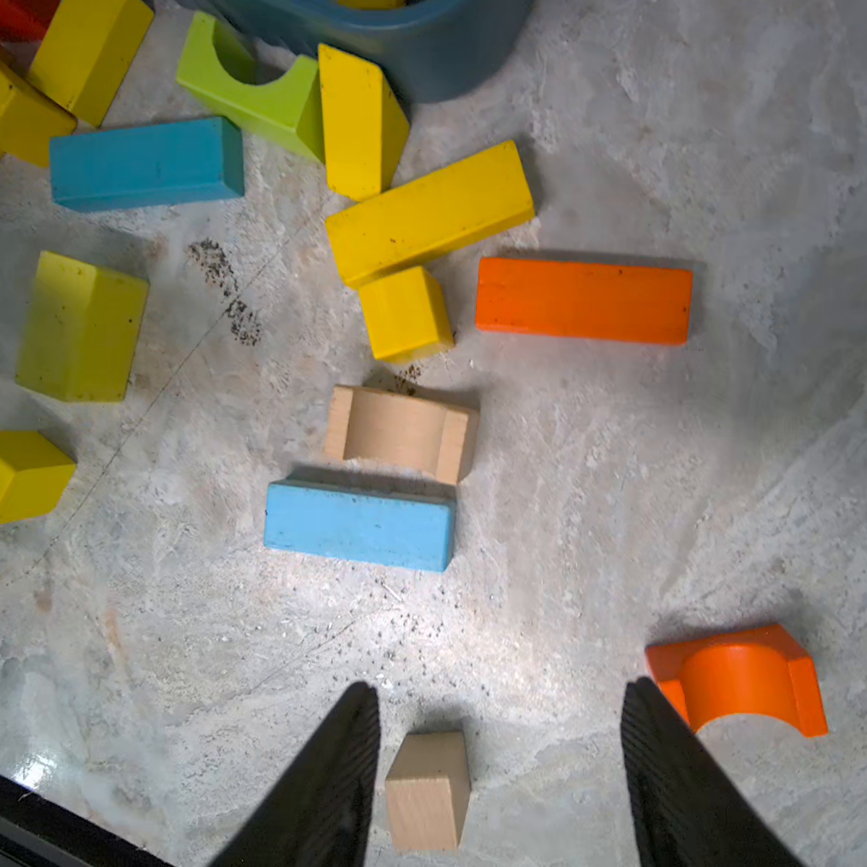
**Question:** From the camera's view, to catch the orange arch before it topples sideways into the red block near (x=22, y=28), put the support on its left or right side?
**Answer:** left

**Question:** Starting from the middle of the photo, should the arm slide left or right to avoid the lime-green arch block near (x=277, y=110)?
**Answer:** right

**Question:** Compared with the lime-green arch block near (x=277, y=110), which side edge of the frame is the orange arch closer to, right or left?
**Answer:** right

**Question:** Suppose the wrist-camera picture is spun 180 degrees. Of the red block near (x=22, y=28) or the orange arch, which ends up closer to the image's bottom?
**Answer:** the red block

**Question:** To put the red block near (x=22, y=28) on the opposite side of the plain wooden cube near (x=426, y=781) in the camera's view, should it be moved left or right?
**Answer:** right

